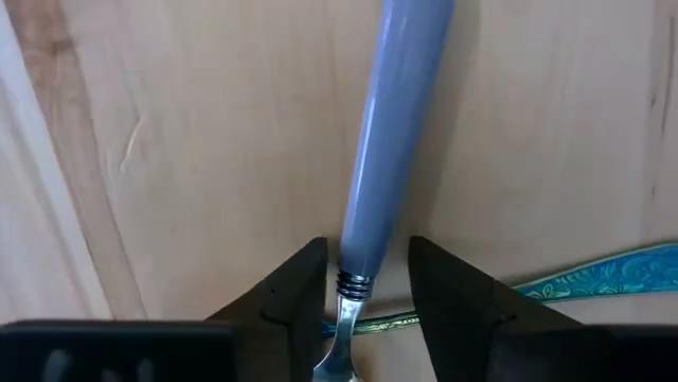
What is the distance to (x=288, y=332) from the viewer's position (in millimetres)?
56

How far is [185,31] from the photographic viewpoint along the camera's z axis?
3.50 inches

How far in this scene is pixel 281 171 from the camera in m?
0.098

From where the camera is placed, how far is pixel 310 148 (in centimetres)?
9.6

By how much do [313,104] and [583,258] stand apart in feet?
0.301

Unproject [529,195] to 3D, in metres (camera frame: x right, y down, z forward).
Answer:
(0.054, 0.000, 0.098)

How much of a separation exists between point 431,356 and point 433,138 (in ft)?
0.186

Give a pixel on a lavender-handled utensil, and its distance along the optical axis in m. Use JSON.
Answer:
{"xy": [387, 149], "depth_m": 0.086}

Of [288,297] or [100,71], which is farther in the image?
[100,71]

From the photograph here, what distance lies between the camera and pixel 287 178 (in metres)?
0.098

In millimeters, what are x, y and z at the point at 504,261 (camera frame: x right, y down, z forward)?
(49, 20, 103)

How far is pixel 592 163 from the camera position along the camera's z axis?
0.095m

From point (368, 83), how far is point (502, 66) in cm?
3.5

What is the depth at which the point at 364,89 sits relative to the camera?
3.60 inches

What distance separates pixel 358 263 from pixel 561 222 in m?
0.061

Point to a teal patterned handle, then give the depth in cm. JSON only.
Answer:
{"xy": [604, 270], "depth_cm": 10.1}

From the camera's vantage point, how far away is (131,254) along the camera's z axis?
0.344 ft
